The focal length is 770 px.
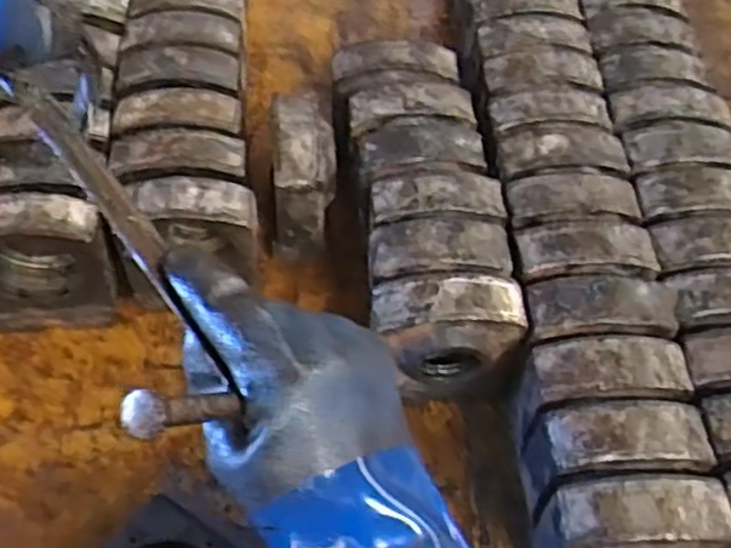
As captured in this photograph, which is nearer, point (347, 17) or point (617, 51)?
point (617, 51)

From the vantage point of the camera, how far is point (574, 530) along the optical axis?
71.9 centimetres

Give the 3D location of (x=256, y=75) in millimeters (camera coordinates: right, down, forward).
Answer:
(-183, -333, 1302)

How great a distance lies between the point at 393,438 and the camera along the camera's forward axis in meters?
0.36

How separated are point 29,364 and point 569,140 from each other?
74.7cm

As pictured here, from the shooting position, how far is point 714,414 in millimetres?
797

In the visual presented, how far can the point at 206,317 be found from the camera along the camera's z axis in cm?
35.0

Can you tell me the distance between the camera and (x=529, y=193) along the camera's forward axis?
0.94 meters

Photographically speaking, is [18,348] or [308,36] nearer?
[18,348]

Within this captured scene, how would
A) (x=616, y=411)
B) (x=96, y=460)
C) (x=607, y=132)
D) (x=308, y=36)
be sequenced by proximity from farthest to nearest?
(x=308, y=36) > (x=607, y=132) > (x=96, y=460) > (x=616, y=411)

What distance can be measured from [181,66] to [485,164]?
0.42 meters

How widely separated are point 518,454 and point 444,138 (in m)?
0.40

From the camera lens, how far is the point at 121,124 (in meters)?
0.98

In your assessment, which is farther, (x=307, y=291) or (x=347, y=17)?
(x=347, y=17)

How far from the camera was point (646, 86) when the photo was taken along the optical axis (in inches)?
41.31

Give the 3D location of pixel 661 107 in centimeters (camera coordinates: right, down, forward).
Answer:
(39.6, -22.3, 103.8)

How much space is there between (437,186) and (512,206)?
9.7 cm

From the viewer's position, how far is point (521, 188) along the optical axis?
0.94 metres

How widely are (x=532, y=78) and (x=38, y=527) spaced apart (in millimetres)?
829

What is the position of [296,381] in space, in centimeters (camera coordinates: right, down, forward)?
(-3.0, 4.6, 33.4)

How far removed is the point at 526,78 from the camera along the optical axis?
3.450ft

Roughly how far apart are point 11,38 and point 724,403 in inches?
28.95

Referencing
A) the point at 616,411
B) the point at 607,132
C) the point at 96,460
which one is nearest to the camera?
the point at 616,411
